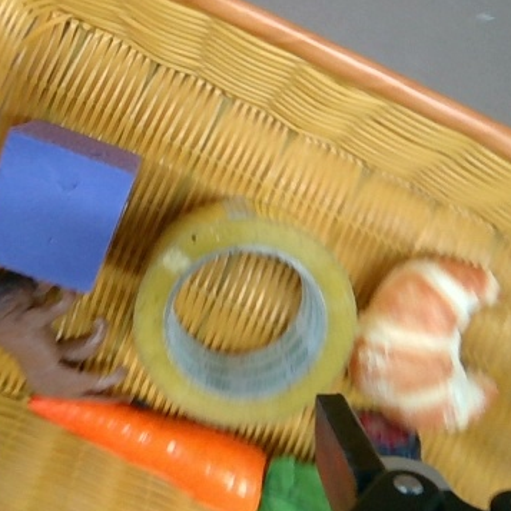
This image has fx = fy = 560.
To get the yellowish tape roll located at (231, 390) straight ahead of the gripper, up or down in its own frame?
down
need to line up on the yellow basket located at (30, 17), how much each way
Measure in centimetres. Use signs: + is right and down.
[-6.9, -13.9]
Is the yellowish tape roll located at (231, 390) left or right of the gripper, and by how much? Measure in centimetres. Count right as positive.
3.4
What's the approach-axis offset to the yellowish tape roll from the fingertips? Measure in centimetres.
12.6
